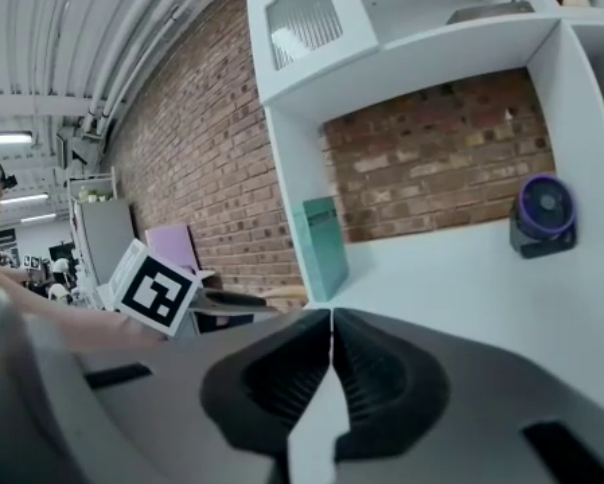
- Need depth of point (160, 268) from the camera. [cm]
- 18.1 cm
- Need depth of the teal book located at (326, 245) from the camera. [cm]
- 51.5 cm
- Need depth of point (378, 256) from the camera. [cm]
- 61.5 cm
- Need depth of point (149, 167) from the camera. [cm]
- 149.0 cm
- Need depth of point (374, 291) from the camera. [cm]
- 47.3 cm
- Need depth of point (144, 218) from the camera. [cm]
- 176.9 cm
